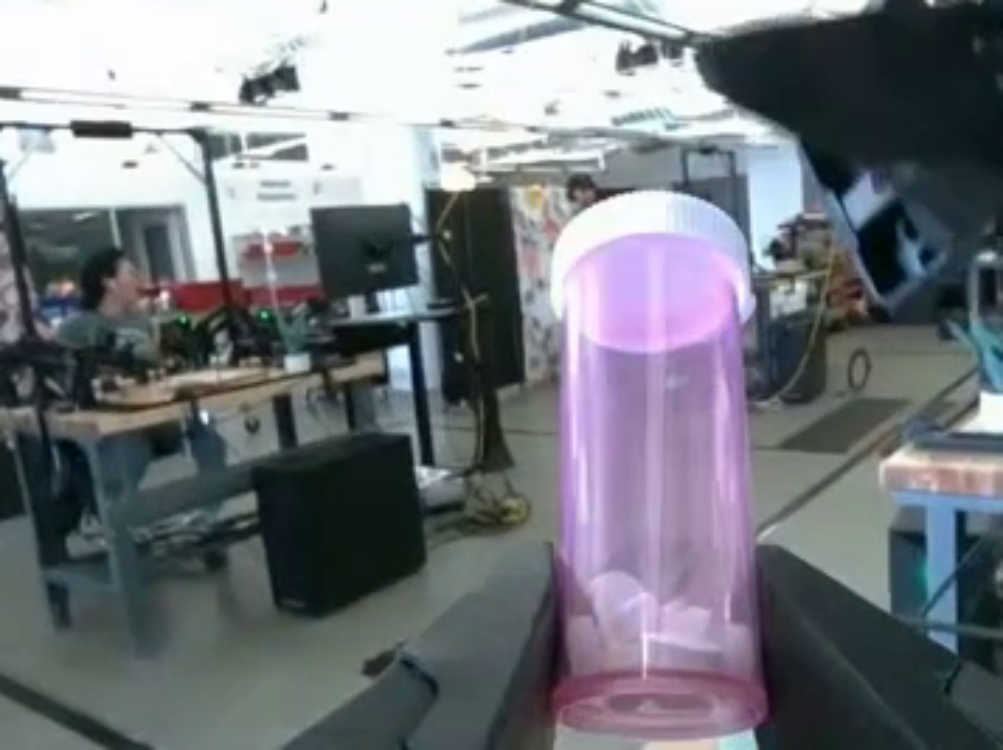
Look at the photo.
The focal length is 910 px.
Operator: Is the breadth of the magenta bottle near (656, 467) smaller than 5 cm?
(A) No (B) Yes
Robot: B
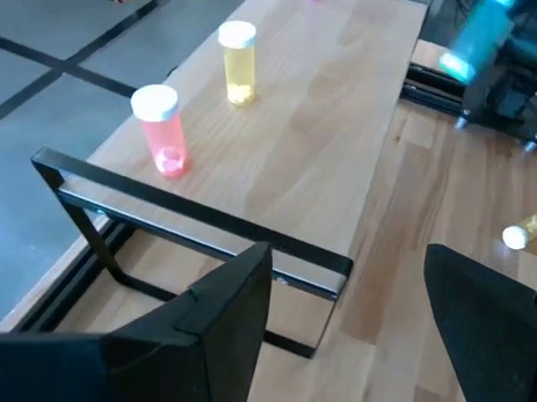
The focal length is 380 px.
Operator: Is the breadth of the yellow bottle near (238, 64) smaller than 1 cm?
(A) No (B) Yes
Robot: A
